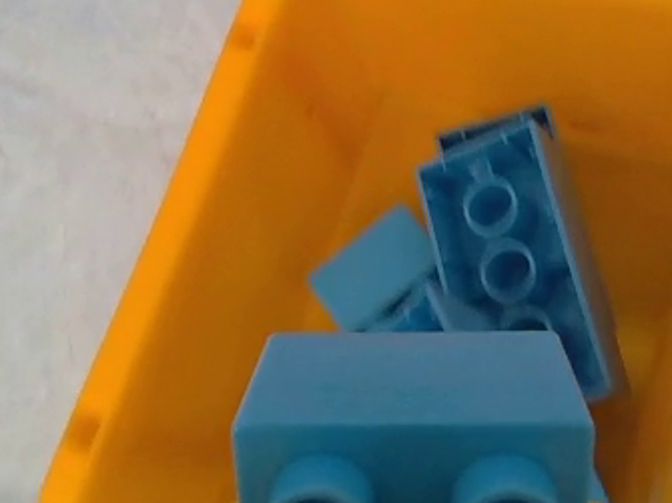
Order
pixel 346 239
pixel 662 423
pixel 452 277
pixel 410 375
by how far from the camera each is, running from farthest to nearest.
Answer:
pixel 346 239, pixel 452 277, pixel 662 423, pixel 410 375

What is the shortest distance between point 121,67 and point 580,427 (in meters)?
0.25

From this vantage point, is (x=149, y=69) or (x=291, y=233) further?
(x=149, y=69)

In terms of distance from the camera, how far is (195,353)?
17.8 cm

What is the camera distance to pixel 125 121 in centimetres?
27.3

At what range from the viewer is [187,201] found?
167mm

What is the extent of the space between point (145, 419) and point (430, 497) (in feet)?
0.37

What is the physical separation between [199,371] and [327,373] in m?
0.11

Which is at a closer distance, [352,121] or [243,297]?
[243,297]

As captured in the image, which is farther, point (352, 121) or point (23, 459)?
point (23, 459)

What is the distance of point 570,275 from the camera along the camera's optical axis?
17.0 cm

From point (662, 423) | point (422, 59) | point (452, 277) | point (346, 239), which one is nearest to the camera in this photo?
point (662, 423)

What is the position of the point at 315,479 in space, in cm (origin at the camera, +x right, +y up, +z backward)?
(-0.2, -1.8, -6.4)

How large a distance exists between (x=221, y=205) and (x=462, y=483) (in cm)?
11.7

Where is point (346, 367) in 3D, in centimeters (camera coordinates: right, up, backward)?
(0.1, -1.1, -7.4)

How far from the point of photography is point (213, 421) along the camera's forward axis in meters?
0.19

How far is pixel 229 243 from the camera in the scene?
7.03 inches

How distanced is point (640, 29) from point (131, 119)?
0.573 feet

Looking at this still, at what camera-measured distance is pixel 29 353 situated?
0.849 ft

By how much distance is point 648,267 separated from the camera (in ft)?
0.68

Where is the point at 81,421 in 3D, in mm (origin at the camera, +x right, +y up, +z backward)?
(-50, -34, -159)

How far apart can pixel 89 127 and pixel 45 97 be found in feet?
0.08

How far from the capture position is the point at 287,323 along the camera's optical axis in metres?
0.22
